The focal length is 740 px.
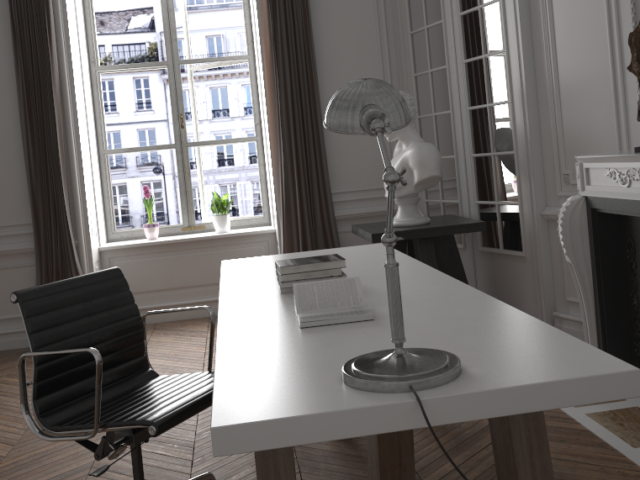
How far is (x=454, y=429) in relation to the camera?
338 cm

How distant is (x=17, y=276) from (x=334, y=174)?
262 centimetres

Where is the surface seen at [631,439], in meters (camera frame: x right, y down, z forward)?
(1.26, 0.80, 3.09)

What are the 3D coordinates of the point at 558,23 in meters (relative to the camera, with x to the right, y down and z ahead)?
(1.42, -1.29, 4.34)

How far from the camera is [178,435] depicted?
3.64 metres

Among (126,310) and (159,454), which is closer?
(126,310)

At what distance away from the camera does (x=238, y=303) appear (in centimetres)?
278

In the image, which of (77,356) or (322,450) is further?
(322,450)

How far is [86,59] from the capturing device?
20.6 ft

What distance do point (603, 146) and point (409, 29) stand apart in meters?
2.15

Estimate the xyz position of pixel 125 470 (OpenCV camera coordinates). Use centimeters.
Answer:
(-83, 98, 328)

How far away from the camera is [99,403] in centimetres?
221

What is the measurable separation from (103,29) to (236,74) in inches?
68.1

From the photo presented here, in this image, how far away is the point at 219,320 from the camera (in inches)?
98.2

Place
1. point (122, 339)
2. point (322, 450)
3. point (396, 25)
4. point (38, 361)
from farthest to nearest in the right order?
point (396, 25)
point (322, 450)
point (122, 339)
point (38, 361)

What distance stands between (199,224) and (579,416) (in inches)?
159

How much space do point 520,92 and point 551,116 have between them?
261 mm

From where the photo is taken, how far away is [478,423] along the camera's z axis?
3426mm

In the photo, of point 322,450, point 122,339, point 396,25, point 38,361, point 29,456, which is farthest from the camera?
point 396,25

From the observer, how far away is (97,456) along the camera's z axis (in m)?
2.37

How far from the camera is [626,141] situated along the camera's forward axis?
157 inches

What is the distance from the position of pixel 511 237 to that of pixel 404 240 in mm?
707

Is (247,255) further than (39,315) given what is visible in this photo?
Yes
